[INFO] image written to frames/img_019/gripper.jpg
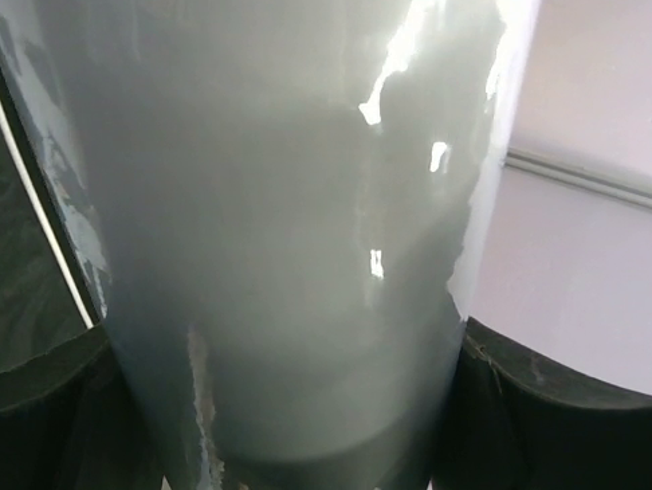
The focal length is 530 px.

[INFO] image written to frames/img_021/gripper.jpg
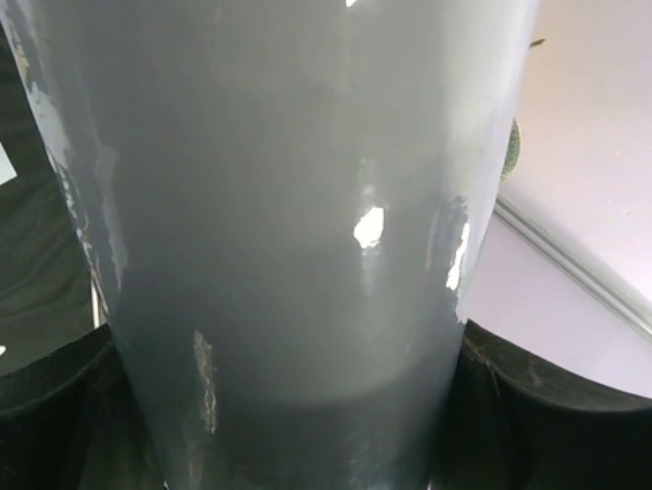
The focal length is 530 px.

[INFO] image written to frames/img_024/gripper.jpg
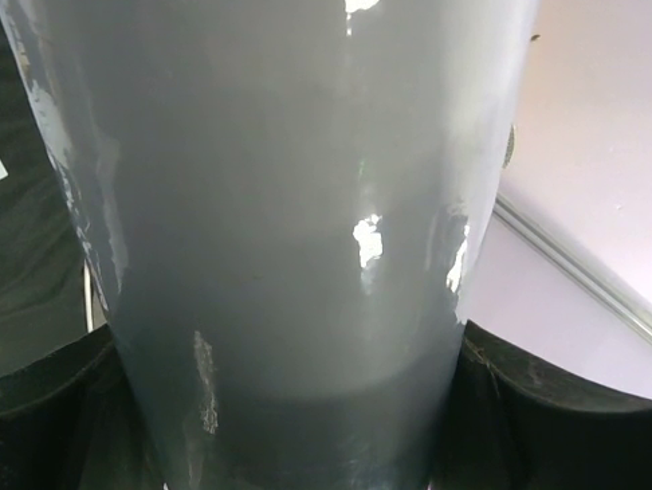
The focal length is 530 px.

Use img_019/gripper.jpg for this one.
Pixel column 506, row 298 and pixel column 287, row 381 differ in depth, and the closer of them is pixel column 287, row 381.
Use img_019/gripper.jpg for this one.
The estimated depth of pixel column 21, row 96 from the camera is 63 mm.
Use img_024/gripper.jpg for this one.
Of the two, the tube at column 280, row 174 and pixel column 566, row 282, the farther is pixel column 566, row 282.
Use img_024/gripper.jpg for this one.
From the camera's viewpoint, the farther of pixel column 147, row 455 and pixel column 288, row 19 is pixel column 147, row 455.
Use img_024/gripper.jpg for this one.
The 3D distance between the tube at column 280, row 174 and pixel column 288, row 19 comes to 16 mm.
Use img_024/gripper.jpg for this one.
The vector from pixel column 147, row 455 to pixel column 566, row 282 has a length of 1030 mm.
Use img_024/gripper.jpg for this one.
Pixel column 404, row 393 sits 85 mm from the camera.
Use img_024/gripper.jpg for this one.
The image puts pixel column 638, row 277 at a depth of 919 mm.
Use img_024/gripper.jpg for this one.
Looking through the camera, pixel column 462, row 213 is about 72 mm away.
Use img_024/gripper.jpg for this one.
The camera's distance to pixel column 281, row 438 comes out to 82 mm.
